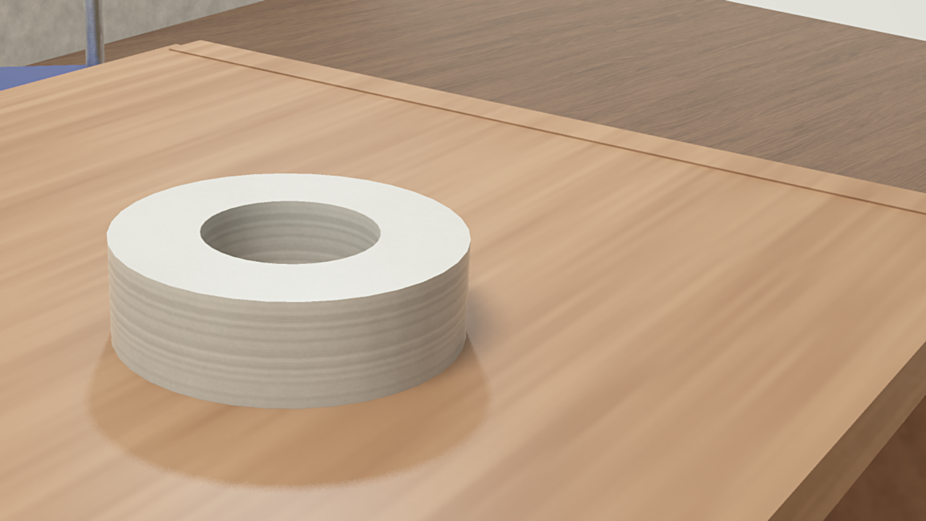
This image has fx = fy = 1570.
farther from camera: the surface at x=562, y=438 or the surface at x=71, y=125? Answer in a sentence. Of the surface at x=562, y=438 and the surface at x=71, y=125, the more remote from the camera is the surface at x=71, y=125.
how far away is the surface at x=562, y=438 from the surface at x=757, y=289
Answer in a sentence. Taking depth into account, the surface at x=757, y=289 and the surface at x=562, y=438 are 7.9 centimetres apart.
please estimate depth for the surface at x=275, y=33
Answer in a sentence. The surface at x=275, y=33 appears at a camera distance of 456.8 centimetres.
Guess how far the surface at x=757, y=289 is from the lens. Answer in a sentence. Seen from the camera, the surface at x=757, y=289 lies at a depth of 31.3 centimetres.
Find the distance between the surface at x=275, y=33 and the surface at x=71, y=125. Answer in a sentence. From the surface at x=275, y=33 to the surface at x=71, y=125 it is 424.4 centimetres.
